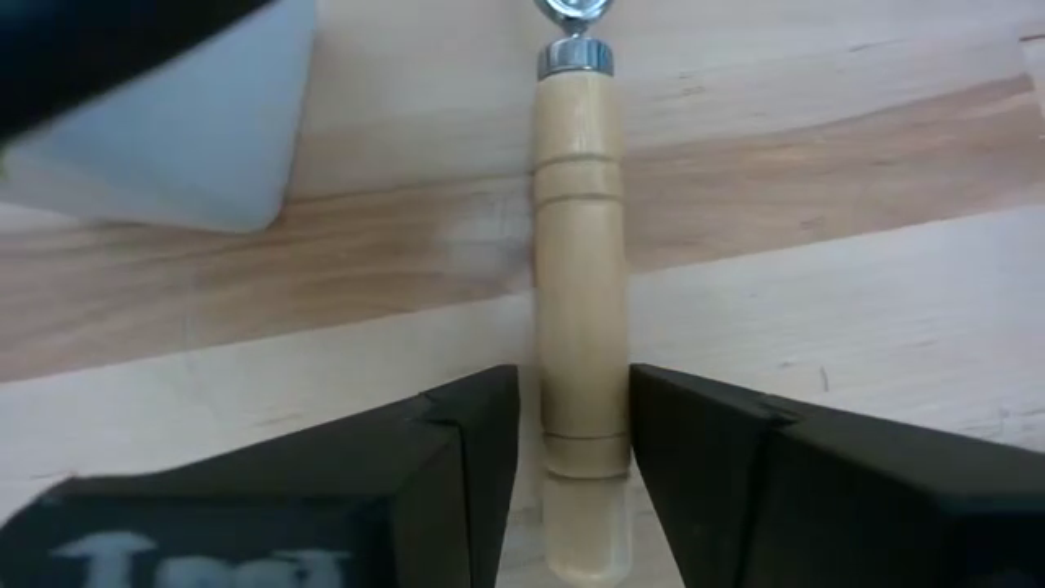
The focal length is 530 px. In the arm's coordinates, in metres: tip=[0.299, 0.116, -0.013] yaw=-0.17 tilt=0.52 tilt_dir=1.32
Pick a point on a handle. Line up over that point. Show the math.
Handle: pixel (580, 245)
Spot straight below the gripper: (574, 391)
Offset right in the image ≈ -0.001 m
Offset up in the image ≈ 0.027 m
Image right, in the arm's axes = (cos(yaw), sin(yaw)) = (cos(-0.17), sin(-0.17)) = (0.986, -0.169)
Image up, in the arm's axes = (-sin(yaw), cos(yaw)) = (0.169, 0.986)
Move = offset right · image right + offset up · image up = -0.001 · (0.986, -0.169) + 0.027 · (0.169, 0.986) = (0.004, 0.027) m
Target = tip + move = (0.299, 0.116) + (0.004, 0.027) = (0.303, 0.143) m
Length of the move = √(0.004² + 0.027²) = 0.027 m
Lined up before the move (within 0.02 m)? 0.027 ≥ 0.02, so no
